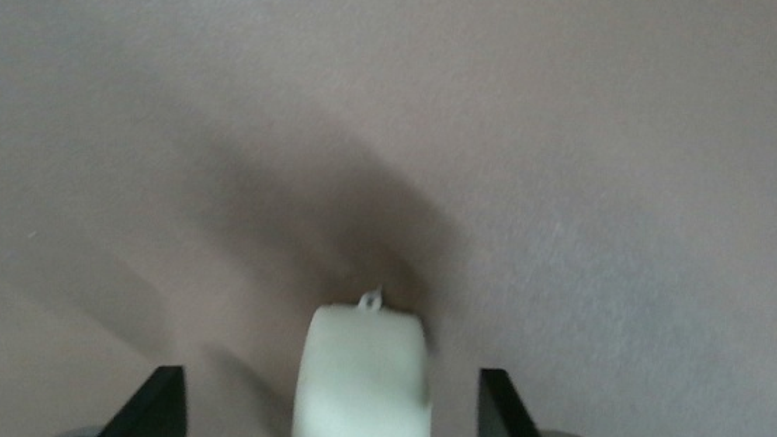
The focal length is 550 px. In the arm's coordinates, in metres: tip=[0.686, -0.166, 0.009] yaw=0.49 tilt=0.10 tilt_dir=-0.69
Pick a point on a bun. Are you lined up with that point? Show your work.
Bun: at (361, 411)
Where the gripper would land: (331, 404)
Gap right in the image ≈ 0.008 m
Gap up in the image ≈ 0.016 m
Image right, in the arm's axes = (cos(yaw), sin(yaw)) = (cos(0.49), sin(0.49)) = (0.882, 0.471)
Image up, in the arm's axes = (-sin(yaw), cos(yaw)) = (-0.471, 0.882)
Move = gap right · image right + gap up · image up = 0.008 · (0.882, 0.471) + 0.016 · (-0.471, 0.882) = (0.000, 0.018) m
Goal = tip + move = (0.686, -0.166) + (0.000, 0.018) = (0.686, -0.148) m
Length of the move = √(0.000² + 0.018²) = 0.018 m
Lined up (within 0.02 m)? 0.018 < 0.02, so yes
